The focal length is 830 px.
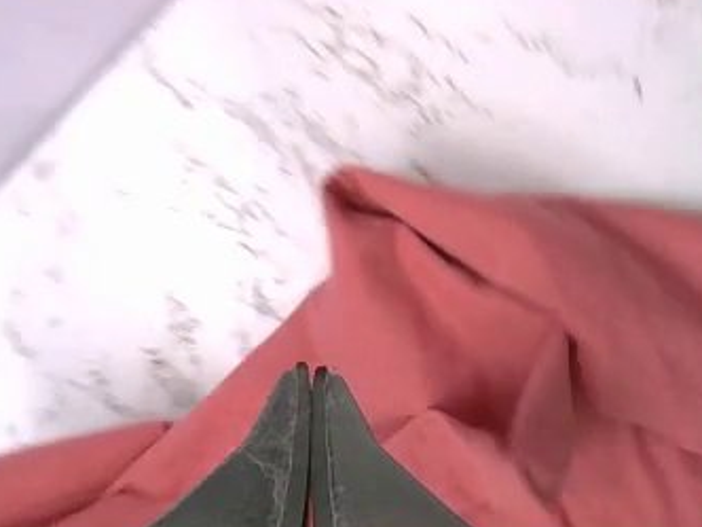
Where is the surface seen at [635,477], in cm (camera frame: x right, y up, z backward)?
(13.3, -10.0, -38.9)

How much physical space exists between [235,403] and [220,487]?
1.427 ft

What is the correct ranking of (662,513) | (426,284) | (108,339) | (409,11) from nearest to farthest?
(662,513) < (426,284) < (409,11) < (108,339)

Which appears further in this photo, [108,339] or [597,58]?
[108,339]

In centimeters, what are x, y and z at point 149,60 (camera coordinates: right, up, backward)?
(-16.7, 16.8, -67.9)

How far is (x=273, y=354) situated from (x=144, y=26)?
13.02 inches

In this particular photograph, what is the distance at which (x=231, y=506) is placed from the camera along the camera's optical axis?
0.285 ft

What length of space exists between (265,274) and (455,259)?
0.167 m

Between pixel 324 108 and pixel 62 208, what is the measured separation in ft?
0.982

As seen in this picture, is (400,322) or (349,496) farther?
(400,322)

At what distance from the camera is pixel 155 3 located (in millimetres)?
673

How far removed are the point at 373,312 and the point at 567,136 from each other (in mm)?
141

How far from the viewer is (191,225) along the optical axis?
62.1 centimetres

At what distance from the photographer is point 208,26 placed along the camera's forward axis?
640 millimetres

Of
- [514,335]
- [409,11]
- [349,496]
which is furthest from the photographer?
[409,11]

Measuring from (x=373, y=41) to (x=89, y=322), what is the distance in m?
0.334

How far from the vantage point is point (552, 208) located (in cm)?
42.8

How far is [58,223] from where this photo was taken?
0.729 m

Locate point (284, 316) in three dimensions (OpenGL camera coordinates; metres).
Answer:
(-0.045, -0.035, -0.553)

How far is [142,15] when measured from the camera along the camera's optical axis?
2.232 feet

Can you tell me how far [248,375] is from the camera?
1.712ft

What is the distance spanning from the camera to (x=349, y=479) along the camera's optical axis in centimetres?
9.5
